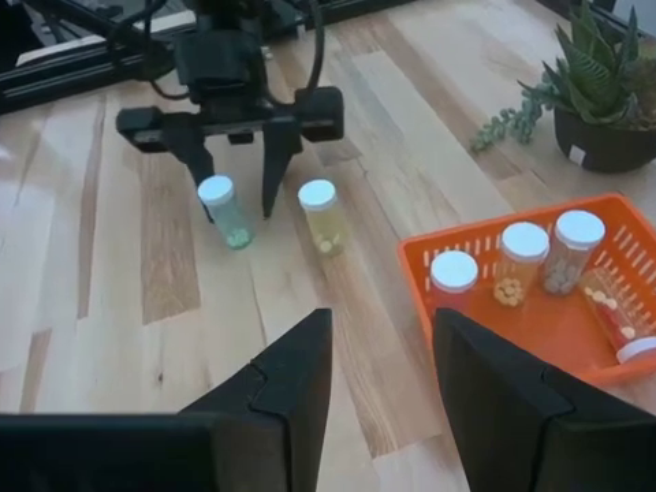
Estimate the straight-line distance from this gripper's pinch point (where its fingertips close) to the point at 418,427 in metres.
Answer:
0.183

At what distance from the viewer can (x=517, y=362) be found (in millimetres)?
73

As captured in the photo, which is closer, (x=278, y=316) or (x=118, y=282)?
(x=278, y=316)

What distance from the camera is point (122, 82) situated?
59.5 centimetres

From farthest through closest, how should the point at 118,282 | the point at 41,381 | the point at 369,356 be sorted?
the point at 118,282, the point at 41,381, the point at 369,356

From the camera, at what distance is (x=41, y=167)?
49.6 centimetres

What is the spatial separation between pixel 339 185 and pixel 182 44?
170mm

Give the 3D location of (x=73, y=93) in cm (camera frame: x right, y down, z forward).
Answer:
(-33.7, -20.2, 59.3)

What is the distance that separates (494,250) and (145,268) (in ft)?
0.913

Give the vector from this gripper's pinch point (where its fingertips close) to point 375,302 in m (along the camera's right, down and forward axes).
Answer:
(0.021, 0.022, 0.214)

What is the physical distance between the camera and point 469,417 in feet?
0.268

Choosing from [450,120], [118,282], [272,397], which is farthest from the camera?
[450,120]

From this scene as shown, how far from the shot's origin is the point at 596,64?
0.984 feet

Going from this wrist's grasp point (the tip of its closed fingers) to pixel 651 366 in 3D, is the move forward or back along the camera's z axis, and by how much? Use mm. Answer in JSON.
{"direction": "forward", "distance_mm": 106}

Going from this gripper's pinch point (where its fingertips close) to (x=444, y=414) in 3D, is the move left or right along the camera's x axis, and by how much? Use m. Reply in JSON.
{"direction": "right", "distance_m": 0.057}

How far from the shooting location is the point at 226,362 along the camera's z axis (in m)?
0.310

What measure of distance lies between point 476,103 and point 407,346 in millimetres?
288

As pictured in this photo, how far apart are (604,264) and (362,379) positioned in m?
0.182

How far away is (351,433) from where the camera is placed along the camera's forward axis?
0.266m

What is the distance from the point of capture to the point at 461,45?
1.746 ft

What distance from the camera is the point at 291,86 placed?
527mm

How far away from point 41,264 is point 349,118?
12.78 inches

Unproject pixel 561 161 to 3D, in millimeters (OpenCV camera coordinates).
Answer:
(207, -75, 385)

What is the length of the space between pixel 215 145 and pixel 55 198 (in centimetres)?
16.9

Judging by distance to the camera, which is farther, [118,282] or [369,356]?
[118,282]

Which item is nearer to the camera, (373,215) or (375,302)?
(375,302)

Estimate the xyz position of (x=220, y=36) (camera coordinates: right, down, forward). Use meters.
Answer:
(-0.075, -0.148, 0.314)
